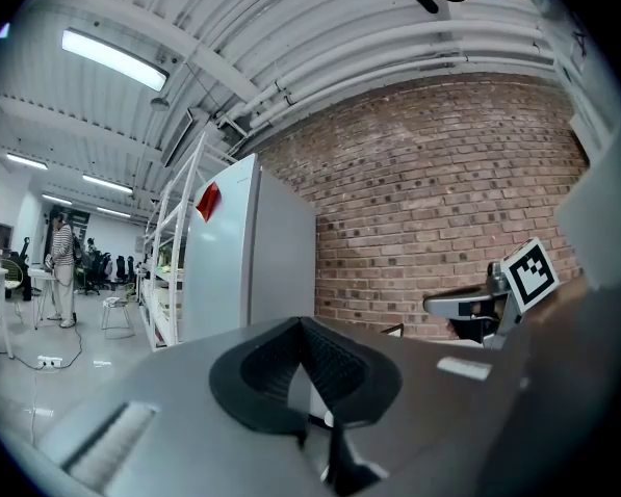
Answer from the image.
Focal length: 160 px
- Is the distance from the camera to the surface at <244, 139> smaller than the distance from the camera to the surface at <326, 264>? True or false?
= false
- The surface at <171, 197> nearer to the lens than the surface at <418, 306>? True or false?
= false
- For this image, determine the depth of the surface at <280, 199>. In cm, please.
= 64.7
- Length of the straight line joining the surface at <374, 280> and the surface at <280, 199>? In cm, please.
= 63.6
- How far is the surface at <158, 198> from where the picture was taken? In cm, please.
= 226.5
- Estimate the real-world distance between the surface at <158, 198> and the surface at <418, 306>. In cm, please.
= 412.7
